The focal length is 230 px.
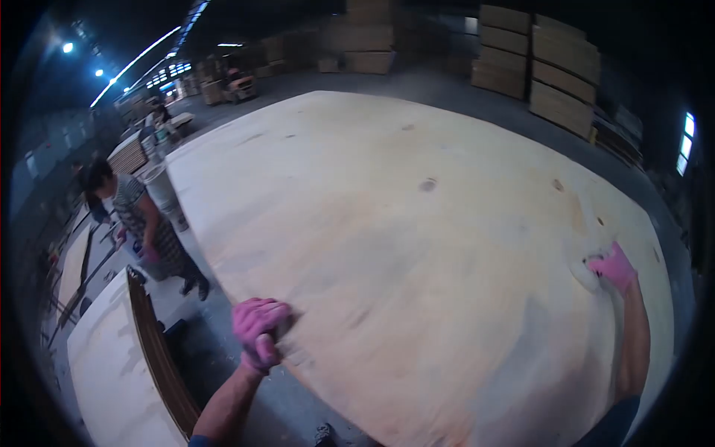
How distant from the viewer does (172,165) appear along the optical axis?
814 mm

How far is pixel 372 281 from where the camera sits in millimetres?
371

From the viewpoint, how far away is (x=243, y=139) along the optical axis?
2.849ft

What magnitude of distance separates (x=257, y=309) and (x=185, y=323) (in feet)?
5.995

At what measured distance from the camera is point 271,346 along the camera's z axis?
0.263m

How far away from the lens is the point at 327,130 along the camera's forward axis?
2.763 ft

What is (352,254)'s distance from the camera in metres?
0.420

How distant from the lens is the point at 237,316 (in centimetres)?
29.7

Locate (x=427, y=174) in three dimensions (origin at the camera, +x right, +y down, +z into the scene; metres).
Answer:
(0.185, -0.114, 0.586)

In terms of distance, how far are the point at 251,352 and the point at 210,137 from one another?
111.2 centimetres

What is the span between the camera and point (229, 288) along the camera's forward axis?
14.27 inches

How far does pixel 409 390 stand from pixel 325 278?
0.753ft

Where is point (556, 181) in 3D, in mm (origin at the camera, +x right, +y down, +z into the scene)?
(719, -129, 590)

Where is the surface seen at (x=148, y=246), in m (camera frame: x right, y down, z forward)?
(-1.548, 0.219, 1.129)

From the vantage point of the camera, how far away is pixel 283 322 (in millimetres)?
311

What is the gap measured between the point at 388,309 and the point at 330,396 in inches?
6.26

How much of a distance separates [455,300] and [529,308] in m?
0.144
